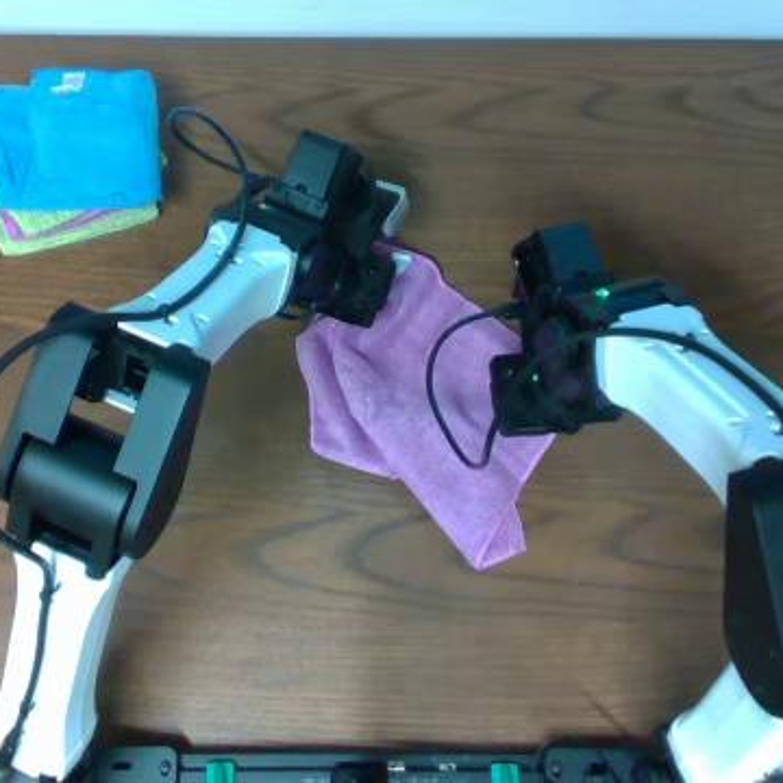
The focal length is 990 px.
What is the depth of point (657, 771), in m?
0.698
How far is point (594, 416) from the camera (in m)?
0.820
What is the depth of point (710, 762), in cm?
63.4
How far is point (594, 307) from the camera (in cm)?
64.4
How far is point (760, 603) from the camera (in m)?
0.472
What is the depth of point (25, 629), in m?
0.607
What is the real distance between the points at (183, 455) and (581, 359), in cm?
27.6
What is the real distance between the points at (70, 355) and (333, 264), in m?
0.334
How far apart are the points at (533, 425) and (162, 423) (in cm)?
38.0
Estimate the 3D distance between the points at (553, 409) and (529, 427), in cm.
3.0
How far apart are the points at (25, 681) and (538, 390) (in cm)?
43.4
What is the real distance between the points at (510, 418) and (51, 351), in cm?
40.7
